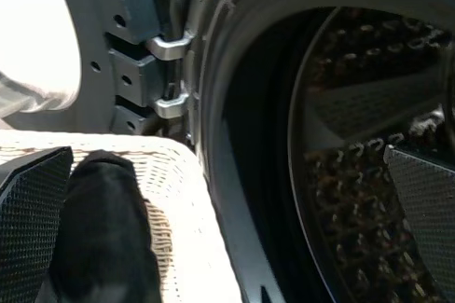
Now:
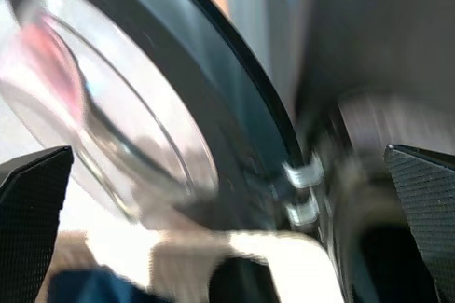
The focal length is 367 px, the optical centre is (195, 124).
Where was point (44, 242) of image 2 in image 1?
on the gripper
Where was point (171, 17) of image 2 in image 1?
out of view
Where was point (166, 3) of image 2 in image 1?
out of view
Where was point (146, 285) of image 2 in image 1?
out of view
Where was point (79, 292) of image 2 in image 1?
out of view
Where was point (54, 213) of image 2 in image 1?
on the gripper
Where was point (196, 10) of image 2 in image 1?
out of view
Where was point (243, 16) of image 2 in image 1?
out of view
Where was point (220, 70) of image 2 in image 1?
out of view
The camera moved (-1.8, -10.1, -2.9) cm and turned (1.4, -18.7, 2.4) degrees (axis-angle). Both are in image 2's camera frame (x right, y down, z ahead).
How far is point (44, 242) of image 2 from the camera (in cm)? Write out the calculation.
Same point in image 1: it moves with the camera, so can't triangulate
Depth by eye ~ 8.6 cm
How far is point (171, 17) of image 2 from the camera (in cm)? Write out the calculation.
Same point in image 1: out of view, so can't triangulate
Depth by eye ~ 25.3 cm
